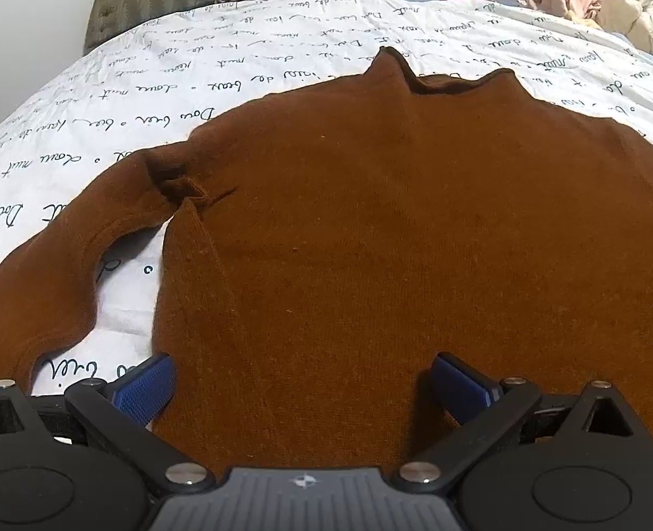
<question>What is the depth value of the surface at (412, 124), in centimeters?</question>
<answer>29.4 centimeters</answer>
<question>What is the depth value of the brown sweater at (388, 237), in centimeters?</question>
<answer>21.3 centimeters</answer>
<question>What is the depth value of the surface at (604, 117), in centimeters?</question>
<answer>31.3 centimeters</answer>
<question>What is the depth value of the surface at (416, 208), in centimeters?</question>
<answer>22.8 centimeters</answer>
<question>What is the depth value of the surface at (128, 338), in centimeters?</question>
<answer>17.7 centimeters</answer>
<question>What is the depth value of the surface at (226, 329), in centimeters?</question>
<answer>16.2 centimeters</answer>
